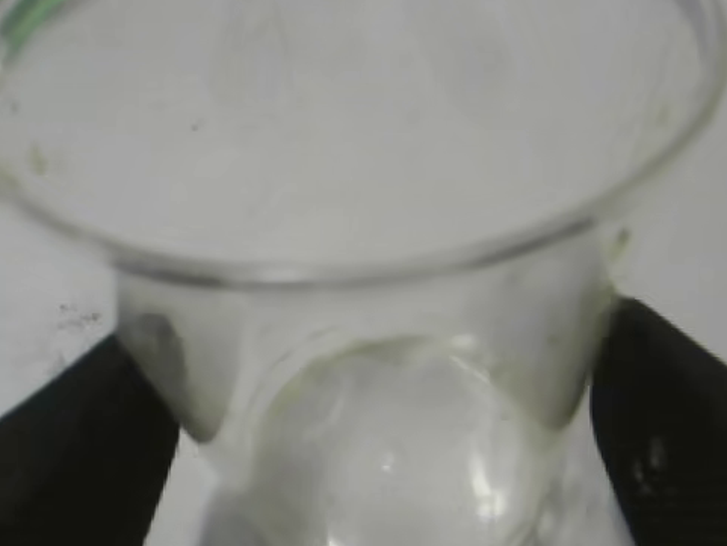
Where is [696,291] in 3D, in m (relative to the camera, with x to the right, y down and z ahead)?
(0.073, 0.004, 0.161)

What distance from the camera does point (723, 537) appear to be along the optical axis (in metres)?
0.085

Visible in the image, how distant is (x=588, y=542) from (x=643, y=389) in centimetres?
3.8

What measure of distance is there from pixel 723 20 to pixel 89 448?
0.731 feet

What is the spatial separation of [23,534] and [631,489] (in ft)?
0.263

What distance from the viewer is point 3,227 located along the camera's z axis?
7.46 inches

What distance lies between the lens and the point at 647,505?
0.106 metres

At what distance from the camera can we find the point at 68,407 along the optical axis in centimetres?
9.0

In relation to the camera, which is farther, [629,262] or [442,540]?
[629,262]

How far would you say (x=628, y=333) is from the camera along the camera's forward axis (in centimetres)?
10.8

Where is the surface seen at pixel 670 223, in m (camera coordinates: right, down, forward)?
(0.074, -0.012, 0.175)

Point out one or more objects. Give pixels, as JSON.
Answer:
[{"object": "cup", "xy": [365, 150]}]

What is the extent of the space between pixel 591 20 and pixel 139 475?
0.650 feet

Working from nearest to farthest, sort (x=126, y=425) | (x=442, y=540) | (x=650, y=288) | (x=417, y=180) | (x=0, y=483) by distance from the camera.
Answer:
(x=0, y=483)
(x=126, y=425)
(x=442, y=540)
(x=650, y=288)
(x=417, y=180)

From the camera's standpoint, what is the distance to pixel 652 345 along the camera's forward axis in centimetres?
10.4

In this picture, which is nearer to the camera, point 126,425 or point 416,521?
point 126,425

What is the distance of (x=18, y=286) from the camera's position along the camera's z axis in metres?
0.176

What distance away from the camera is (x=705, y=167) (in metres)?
0.187
